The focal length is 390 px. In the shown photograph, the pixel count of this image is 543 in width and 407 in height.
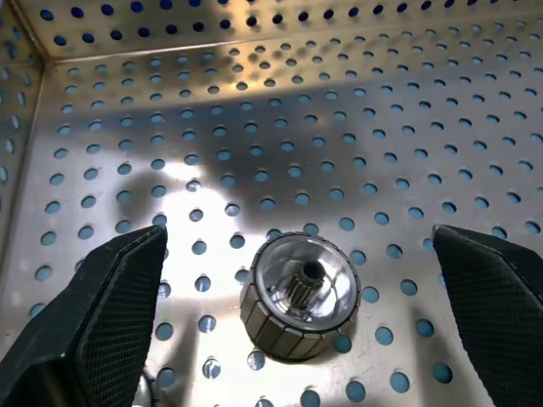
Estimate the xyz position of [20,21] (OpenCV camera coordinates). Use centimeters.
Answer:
(-12.1, -8.8, 17.5)

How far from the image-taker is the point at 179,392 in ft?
0.37

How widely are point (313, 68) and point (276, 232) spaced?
0.10 metres

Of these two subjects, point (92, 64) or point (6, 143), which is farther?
point (92, 64)

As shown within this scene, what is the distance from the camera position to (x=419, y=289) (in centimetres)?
13.7

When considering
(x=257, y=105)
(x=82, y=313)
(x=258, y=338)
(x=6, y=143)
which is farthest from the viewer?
(x=257, y=105)

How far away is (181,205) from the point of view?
0.15m

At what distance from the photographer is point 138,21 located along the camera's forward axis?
188mm

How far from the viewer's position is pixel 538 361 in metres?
0.07

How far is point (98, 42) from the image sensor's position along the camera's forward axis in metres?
0.19

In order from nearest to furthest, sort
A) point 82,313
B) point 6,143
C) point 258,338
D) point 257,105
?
point 82,313 → point 258,338 → point 6,143 → point 257,105

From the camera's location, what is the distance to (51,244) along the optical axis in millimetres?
139

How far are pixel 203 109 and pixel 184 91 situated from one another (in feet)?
0.06

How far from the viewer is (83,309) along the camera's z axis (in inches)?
2.37

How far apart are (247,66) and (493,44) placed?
0.460ft

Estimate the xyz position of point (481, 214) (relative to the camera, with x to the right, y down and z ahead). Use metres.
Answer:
(0.084, 0.004, 0.156)

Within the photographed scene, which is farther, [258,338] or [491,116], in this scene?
[491,116]

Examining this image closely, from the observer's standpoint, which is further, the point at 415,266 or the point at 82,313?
the point at 415,266

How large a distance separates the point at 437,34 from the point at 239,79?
0.12 m

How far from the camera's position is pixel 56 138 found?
6.54 inches

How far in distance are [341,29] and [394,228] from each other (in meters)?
0.13

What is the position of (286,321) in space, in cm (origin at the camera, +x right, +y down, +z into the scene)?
(0.4, 3.3, 10.7)

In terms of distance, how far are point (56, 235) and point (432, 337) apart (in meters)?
0.14
